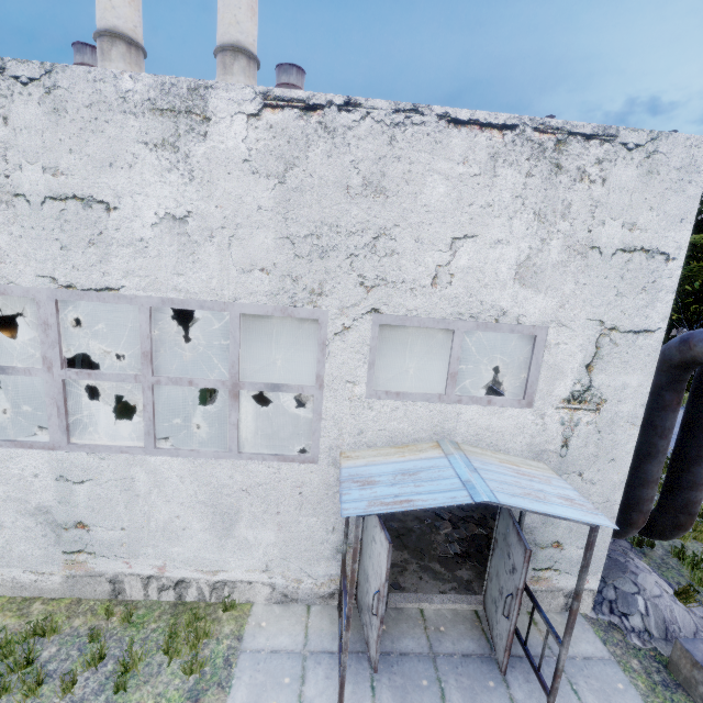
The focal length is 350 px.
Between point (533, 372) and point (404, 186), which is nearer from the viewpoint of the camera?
point (404, 186)

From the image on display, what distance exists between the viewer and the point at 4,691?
4582 millimetres

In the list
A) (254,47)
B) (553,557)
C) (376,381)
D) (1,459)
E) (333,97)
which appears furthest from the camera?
(254,47)

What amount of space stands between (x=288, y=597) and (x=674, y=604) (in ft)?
23.3

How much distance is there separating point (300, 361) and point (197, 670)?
9543 mm

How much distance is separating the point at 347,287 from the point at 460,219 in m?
1.86

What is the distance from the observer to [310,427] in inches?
518

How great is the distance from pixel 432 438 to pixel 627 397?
10.5 ft

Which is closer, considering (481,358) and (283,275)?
(283,275)

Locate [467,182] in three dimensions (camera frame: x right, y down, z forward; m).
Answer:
(1.61, -2.34, 4.88)

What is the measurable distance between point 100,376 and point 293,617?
503 cm

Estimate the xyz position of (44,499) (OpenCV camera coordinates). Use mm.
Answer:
(-4879, 2348, 5586)

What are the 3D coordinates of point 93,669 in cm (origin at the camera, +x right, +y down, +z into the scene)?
(-364, 449, 496)

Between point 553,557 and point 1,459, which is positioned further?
point 553,557

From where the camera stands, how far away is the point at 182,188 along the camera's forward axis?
4742 millimetres

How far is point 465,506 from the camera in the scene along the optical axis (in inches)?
361

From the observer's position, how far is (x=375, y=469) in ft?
16.2

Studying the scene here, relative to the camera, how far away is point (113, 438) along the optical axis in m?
10.7

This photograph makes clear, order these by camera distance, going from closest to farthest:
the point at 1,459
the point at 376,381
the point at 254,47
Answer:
1. the point at 1,459
2. the point at 376,381
3. the point at 254,47

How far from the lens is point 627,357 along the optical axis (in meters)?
5.50

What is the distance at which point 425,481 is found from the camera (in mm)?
4547

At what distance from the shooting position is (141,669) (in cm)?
501

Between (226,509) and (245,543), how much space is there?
0.70 metres
